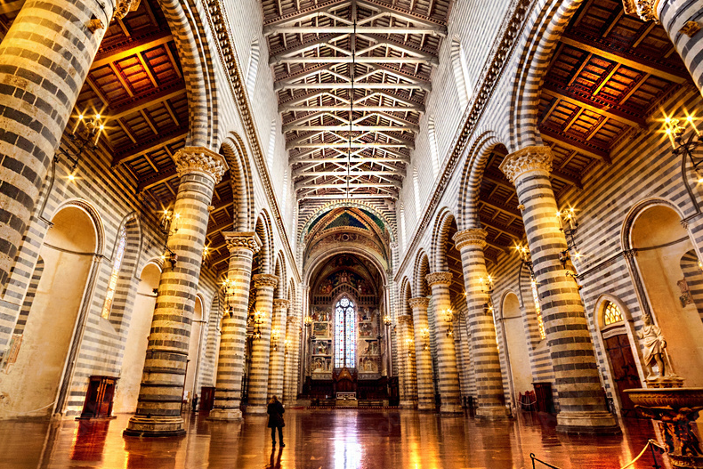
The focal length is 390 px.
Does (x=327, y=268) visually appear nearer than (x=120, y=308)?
No

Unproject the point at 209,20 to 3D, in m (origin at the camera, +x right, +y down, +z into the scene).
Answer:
(-3.68, -5.50, 10.07)

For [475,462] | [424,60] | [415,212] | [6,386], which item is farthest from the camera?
[415,212]

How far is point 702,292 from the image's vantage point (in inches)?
457

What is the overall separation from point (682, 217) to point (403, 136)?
15879 millimetres

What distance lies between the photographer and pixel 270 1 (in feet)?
53.8

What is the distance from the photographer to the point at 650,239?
1246 centimetres

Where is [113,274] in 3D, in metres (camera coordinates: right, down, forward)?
(-8.96, 1.52, 14.10)

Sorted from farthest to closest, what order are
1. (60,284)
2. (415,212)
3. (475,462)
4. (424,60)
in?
(415,212) → (424,60) → (60,284) → (475,462)

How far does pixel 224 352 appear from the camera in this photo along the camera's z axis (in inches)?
522

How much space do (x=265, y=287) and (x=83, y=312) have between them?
7025 millimetres

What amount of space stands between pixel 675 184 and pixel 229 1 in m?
13.8

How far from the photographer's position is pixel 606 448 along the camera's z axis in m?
6.41

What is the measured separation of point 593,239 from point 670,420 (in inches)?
489

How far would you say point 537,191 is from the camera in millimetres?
9999

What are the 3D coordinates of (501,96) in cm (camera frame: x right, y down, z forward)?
(434, -399, 1162)

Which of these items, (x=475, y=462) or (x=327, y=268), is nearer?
(x=475, y=462)

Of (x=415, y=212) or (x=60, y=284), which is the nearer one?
(x=60, y=284)

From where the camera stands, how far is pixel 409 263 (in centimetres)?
2394

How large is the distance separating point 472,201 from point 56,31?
1263 cm

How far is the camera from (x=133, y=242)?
1496 cm

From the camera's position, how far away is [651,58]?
10.2 metres

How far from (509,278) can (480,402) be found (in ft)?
28.8
